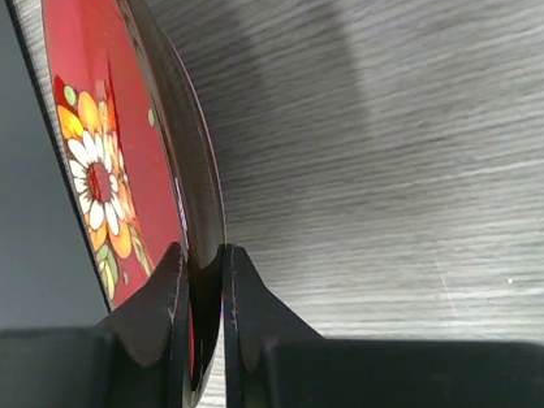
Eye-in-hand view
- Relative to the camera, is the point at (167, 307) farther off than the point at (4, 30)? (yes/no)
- No.
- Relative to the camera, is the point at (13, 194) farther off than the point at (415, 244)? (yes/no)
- Yes.
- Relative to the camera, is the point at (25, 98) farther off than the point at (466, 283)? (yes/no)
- Yes.
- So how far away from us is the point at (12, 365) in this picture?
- 1.2 inches.
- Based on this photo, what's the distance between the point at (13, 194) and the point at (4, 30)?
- 3.4 inches.
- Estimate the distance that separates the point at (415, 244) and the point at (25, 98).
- 7.6 inches.
